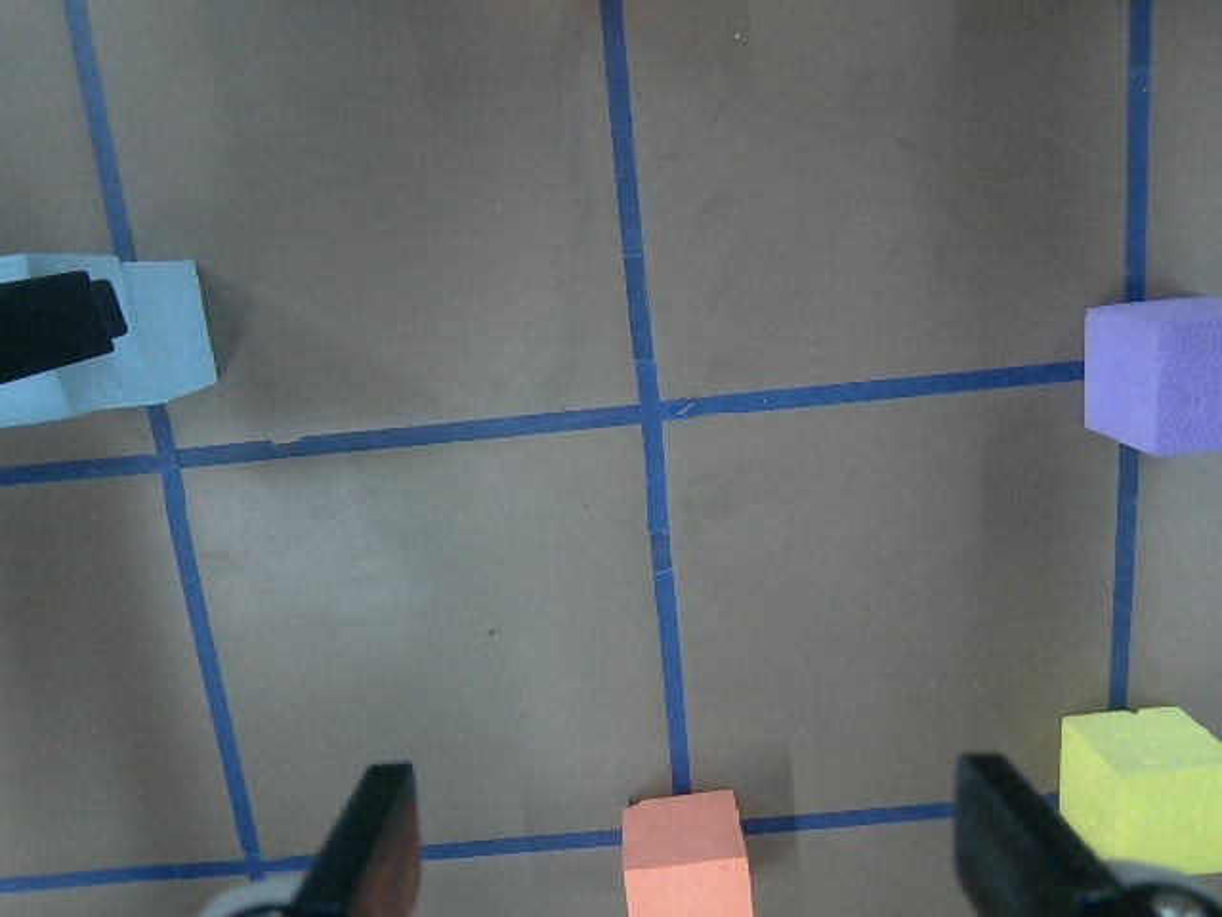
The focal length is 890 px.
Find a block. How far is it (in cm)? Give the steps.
Position in the image: (684, 851)
Endpoints: (623, 863), (745, 852)
Apparent size = √((745 − 623)² + (863 − 852)²) = 122 px
Real size ≈ 6.0 cm
Distance from the camera = focal length × real size / apparent size = 890 × 6.0 / 122 = 43.8 cm
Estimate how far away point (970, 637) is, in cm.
46.5
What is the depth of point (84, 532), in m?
0.457
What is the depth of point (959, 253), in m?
0.420
